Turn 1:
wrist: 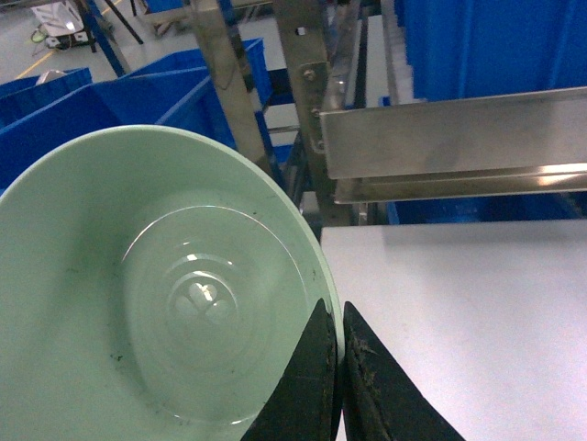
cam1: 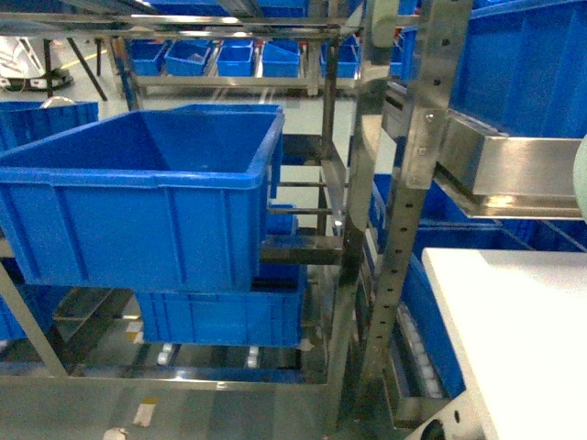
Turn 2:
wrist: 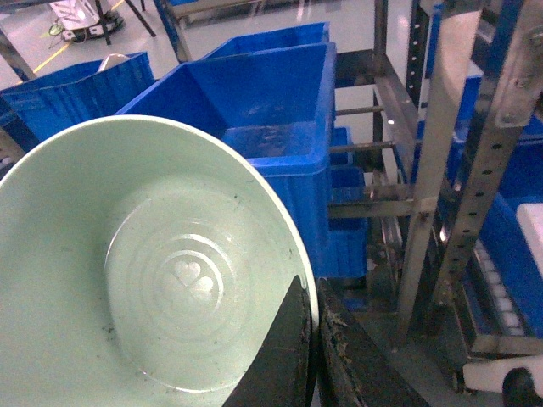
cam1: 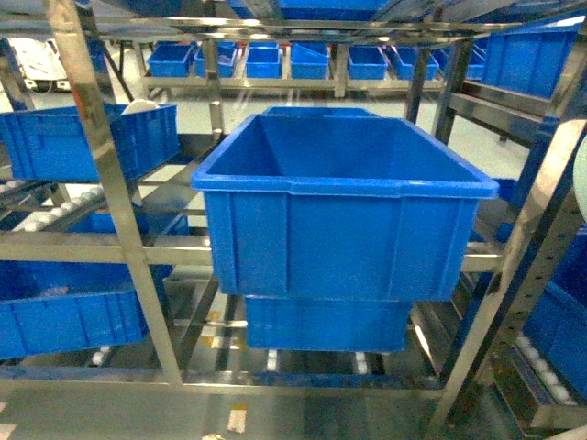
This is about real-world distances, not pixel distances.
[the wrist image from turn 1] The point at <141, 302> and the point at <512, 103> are 31.3 cm apart.
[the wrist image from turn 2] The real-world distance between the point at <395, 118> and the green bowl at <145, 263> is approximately 80.5 cm.
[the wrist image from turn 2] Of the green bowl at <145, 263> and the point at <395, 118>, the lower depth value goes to the green bowl at <145, 263>.
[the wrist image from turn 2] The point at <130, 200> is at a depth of 13.7 cm.
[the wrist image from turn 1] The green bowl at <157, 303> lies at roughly 14.5 cm from the camera.
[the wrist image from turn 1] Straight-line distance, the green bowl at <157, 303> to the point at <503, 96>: 30.4 cm.
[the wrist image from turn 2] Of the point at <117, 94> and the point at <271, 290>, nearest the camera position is the point at <271, 290>.
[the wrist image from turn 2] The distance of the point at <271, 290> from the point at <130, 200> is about 6.8 cm.
